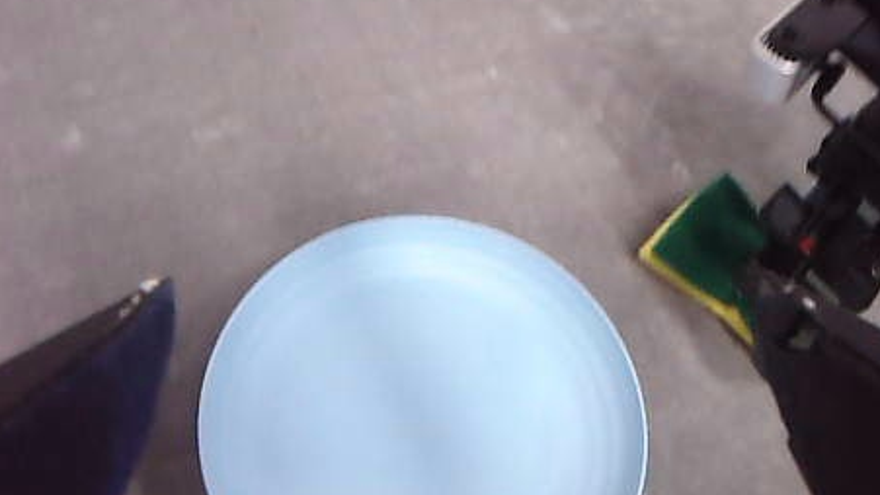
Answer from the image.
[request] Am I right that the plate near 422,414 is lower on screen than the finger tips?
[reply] Yes.
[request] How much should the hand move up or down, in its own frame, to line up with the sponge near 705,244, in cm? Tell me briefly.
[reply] Go 15.8 centimetres down.
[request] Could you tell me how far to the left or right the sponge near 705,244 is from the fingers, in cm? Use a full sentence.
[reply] The lateral offset of the sponge near 705,244 from the gripper fingertips is 13.1 centimetres to the right.
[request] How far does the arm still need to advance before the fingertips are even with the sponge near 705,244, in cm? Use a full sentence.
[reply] The forward offset of the sponge near 705,244 from the gripper's fingertips along the gripper's axis is 31.8 centimetres.
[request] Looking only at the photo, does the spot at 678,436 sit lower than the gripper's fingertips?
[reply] Yes.
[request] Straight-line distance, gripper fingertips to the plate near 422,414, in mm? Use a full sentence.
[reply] The plate near 422,414 is located 44 millimetres from the end effector's fingertips.
